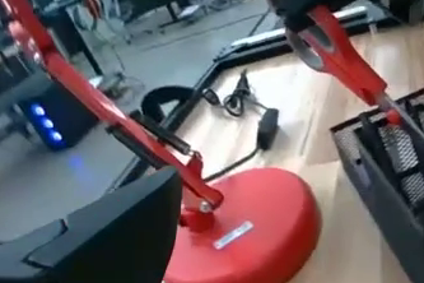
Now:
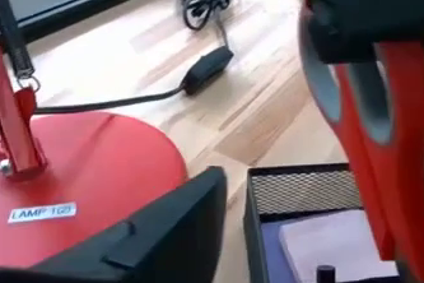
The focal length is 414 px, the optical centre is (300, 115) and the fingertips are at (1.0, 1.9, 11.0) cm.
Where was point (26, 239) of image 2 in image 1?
[235, 250]
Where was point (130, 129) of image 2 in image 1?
[248, 175]
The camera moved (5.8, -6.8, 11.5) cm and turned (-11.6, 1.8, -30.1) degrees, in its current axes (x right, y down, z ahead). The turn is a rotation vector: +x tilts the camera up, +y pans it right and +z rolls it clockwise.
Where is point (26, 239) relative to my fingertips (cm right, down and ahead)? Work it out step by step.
Same point in image 1: (235, 250)
Lens distortion: small
With the camera's turn undone = (235, 250) rotated by (11.6, -1.8, 30.1) degrees = (188, 114)
Shift in x = 188 − 26 = 162 px
Pixels from centre = 188 − 300 = -112 px
Depth = (focal length × move right − pixels from centre × move ahead) / shift = (414 × 5.8 − (-112) × 11.5) / 162 = (2401.2 − (-1288)) / 162 = 3689.2 / 162 = 22.8 cm
Right of the camera ≈ -15.3 cm
Down from the camera ≈ 6.9 cm
Offset = (right, down, depth) − fingertips = (-15.3, 6.9, 22.8) − (1.0, 1.9, 11.0) = (-16.3, 5.0, 11.8) cm
Would closing now pinch that exact spot? no
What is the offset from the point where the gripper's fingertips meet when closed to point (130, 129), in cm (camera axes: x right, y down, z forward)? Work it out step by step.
Same point in image 1: (248, 175)
Lens distortion: small
With the camera's turn undone = (248, 175) rotated by (11.6, -1.8, 30.1) degrees = (234, 57)
Shift in x = 234 − 130 = 104 px
Pixels from centre = 234 − 300 = -66 px
Depth = (focal length × move right − pixels from centre × move ahead) / shift = (414 × 5.8 − (-66) × 11.5) / 104 = (2401.2 − (-759)) / 104 = 3160.2 / 104 = 30.4 cm
Right of the camera = (x − centre x) × depth / focal length = (130 − 300) × 30.4 / 414 = -12.5 cm
Down from the camera = (y − centre y) × depth / focal length = (129 − 115) × 30.4 / 414 = 1.0 cm
Offset = (right, down, depth) − fingertips = (-12.5, 1.0, 30.4) − (1.0, 1.9, 11.0) = (-13.5, -0.9, 19.4) cm
Would closing now pinch that exact spot? no
